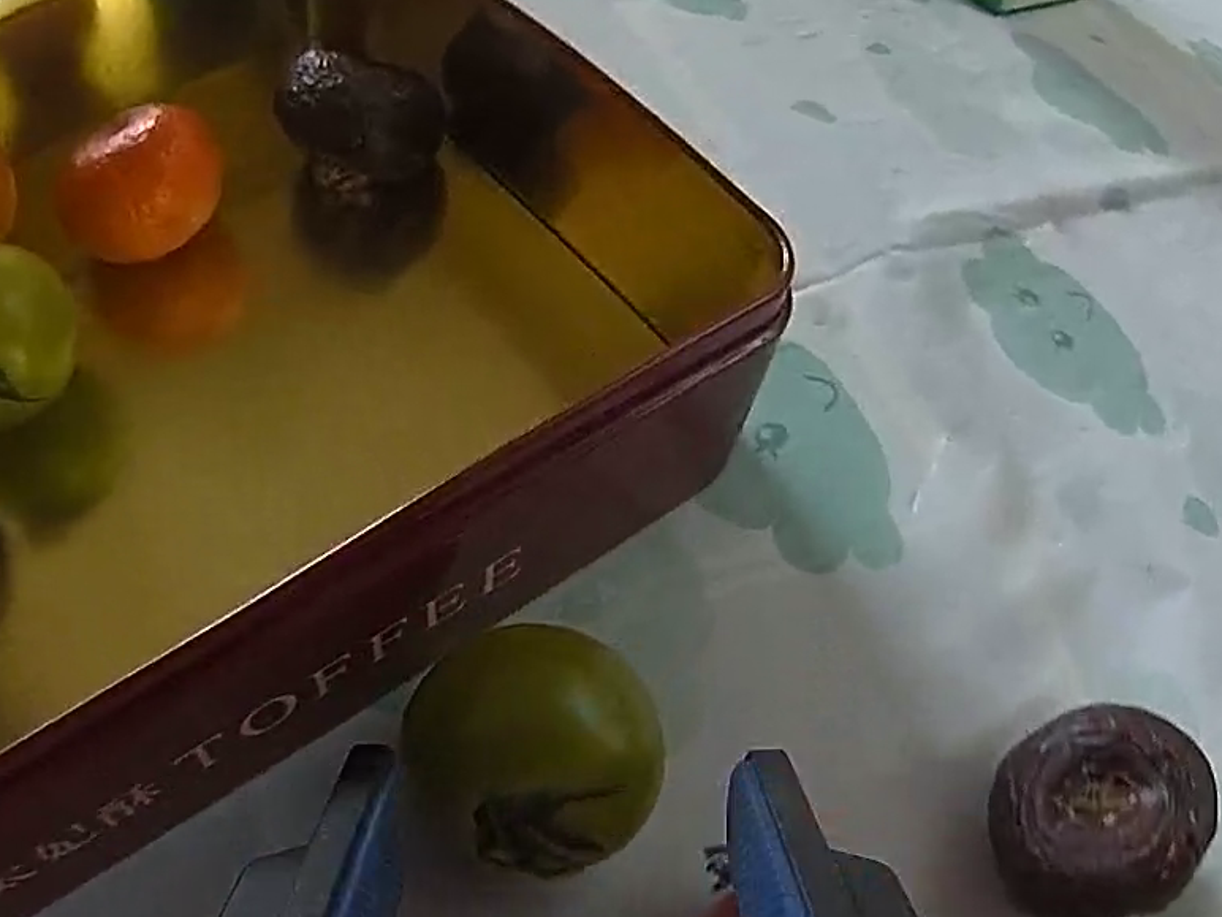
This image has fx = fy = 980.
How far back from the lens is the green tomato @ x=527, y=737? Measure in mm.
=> approximately 126 mm
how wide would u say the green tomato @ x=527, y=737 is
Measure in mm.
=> approximately 36 mm
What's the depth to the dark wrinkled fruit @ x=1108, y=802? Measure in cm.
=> approximately 13.6 cm
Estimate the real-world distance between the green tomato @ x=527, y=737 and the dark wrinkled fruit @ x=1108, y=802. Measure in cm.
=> approximately 9.5 cm
